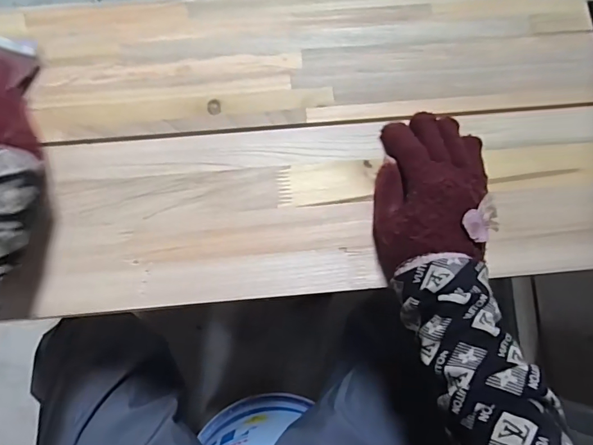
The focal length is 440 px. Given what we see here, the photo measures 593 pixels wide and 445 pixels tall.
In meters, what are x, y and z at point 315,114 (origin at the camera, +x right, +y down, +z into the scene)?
(0.018, -0.104, 0.424)

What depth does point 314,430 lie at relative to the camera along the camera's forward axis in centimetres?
43.0

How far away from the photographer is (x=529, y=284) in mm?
667

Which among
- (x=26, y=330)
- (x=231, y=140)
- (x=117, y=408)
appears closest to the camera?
(x=231, y=140)

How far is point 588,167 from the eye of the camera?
41.4 cm

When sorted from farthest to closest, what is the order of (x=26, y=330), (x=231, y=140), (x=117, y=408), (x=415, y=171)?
1. (x=26, y=330)
2. (x=117, y=408)
3. (x=231, y=140)
4. (x=415, y=171)

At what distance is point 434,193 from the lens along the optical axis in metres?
0.353

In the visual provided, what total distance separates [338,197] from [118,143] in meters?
0.215

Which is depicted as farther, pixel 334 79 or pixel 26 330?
pixel 26 330

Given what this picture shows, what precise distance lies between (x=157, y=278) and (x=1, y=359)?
617 millimetres

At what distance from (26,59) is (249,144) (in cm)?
23.6

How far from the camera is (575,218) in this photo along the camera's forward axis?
15.84 inches

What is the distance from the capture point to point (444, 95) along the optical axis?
43.1 centimetres

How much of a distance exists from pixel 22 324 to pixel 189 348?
323 mm

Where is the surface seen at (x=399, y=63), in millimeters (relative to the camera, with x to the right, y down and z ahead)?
(102, -158, 438)

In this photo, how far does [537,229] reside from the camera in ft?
1.324

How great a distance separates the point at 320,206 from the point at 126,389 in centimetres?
30.7

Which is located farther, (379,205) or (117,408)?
(117,408)

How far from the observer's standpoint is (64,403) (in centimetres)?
46.7

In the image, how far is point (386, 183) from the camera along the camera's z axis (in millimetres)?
391

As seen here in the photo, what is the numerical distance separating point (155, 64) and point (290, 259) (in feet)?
0.770

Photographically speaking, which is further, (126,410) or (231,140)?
(126,410)

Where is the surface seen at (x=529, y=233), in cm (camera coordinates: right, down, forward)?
(21.4, 1.0, 40.3)
